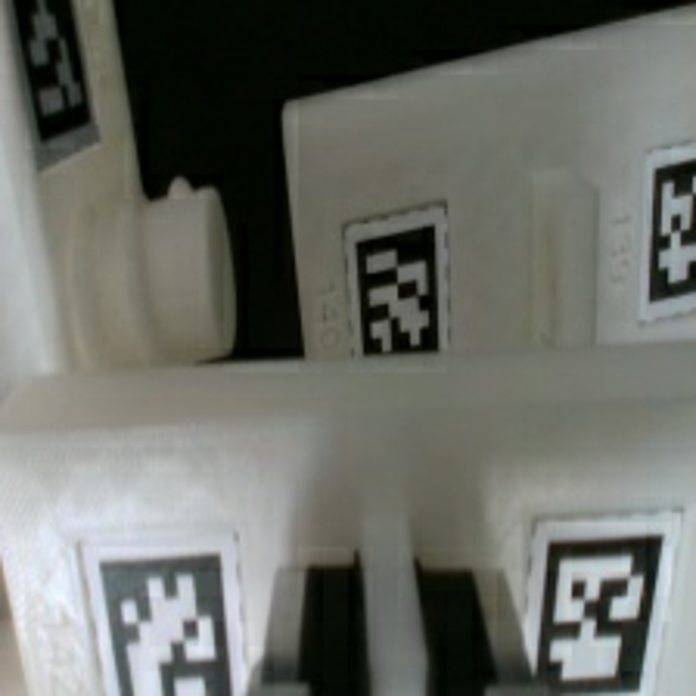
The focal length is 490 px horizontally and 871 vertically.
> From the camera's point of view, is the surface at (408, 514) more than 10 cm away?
no
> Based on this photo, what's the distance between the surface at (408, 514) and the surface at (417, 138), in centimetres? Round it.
6 cm
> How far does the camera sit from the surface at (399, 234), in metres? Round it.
0.12 m
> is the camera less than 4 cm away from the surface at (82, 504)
no
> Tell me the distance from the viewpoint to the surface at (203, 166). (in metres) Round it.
0.13 m
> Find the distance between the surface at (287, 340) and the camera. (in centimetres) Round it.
14 cm
